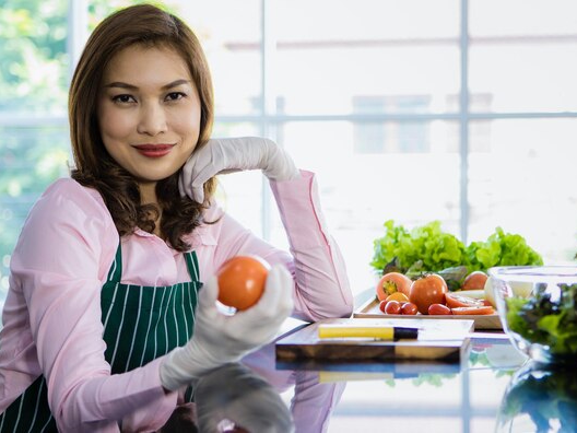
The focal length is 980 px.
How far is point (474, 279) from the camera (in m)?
2.348
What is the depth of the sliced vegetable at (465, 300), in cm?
204.1
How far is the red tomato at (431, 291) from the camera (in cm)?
211.1
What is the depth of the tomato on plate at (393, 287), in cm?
225.6
